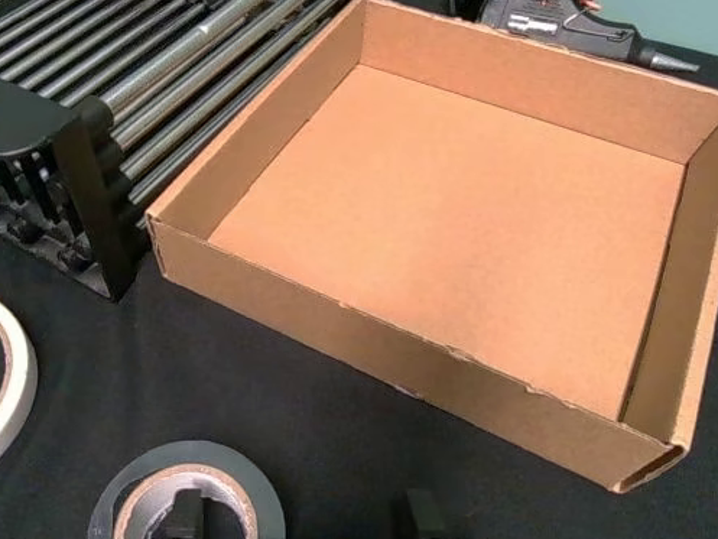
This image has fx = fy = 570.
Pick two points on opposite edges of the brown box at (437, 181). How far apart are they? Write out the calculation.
Real span ≈ 20.3 cm
Edge pixels: (259, 96), (715, 313)
Span in pixels = sqrt((715 - 259)^2 + (313 - 96)^2) = 505 px
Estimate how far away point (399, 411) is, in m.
0.218
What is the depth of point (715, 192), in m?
0.236
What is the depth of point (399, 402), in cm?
22.0
